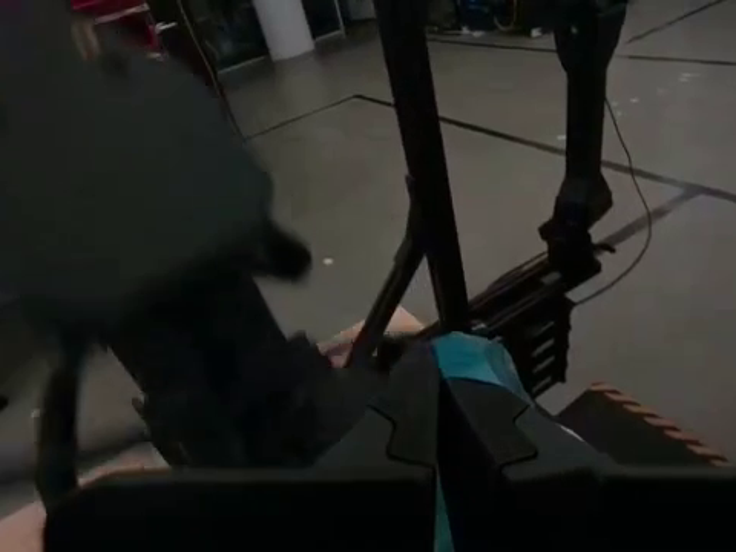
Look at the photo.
Compute the depth of point (324, 169) in camera coordinates. (Unit: cm)
358

Tell me the distance between the camera and point (385, 244). (Unit: cm)
258

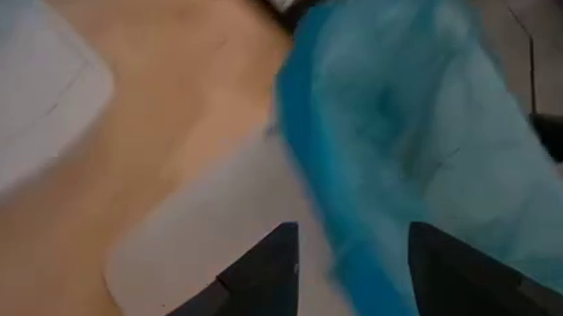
Compute the depth of point (86, 248) in camera coordinates. (Unit: cm)
36

Tell me the distance between the camera and point (232, 50). (Unit: cm)
55

